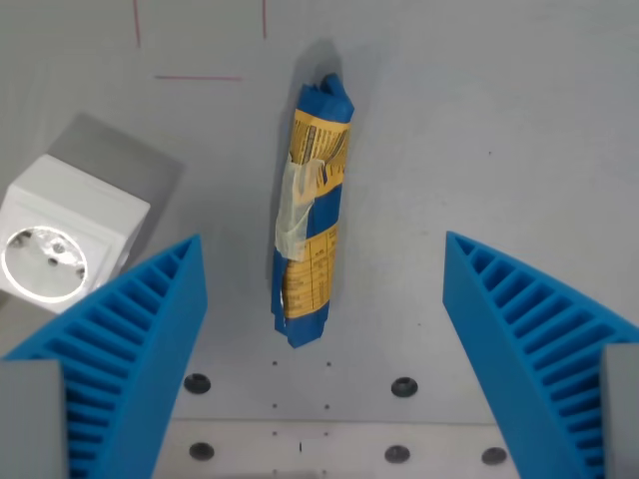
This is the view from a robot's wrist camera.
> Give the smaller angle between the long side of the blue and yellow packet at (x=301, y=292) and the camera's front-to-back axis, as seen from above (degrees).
6
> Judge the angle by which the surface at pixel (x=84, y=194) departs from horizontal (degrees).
86
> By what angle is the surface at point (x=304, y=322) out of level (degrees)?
28
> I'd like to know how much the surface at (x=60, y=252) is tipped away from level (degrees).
21
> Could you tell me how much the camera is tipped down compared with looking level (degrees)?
64
